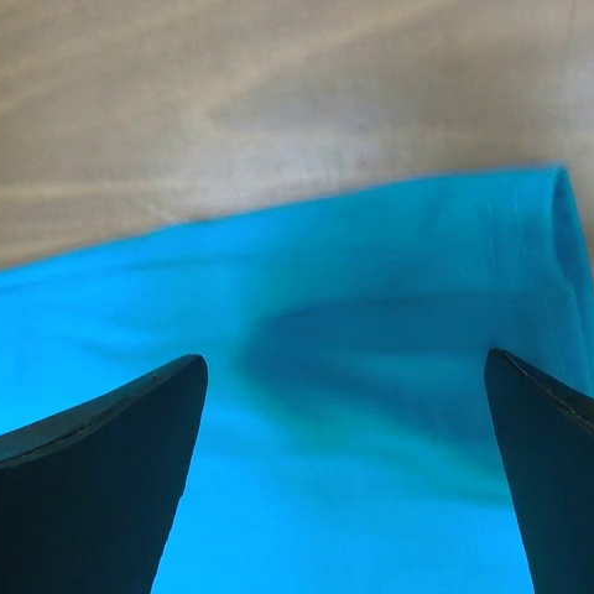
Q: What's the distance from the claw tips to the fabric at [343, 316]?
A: approx 1.6 centimeters
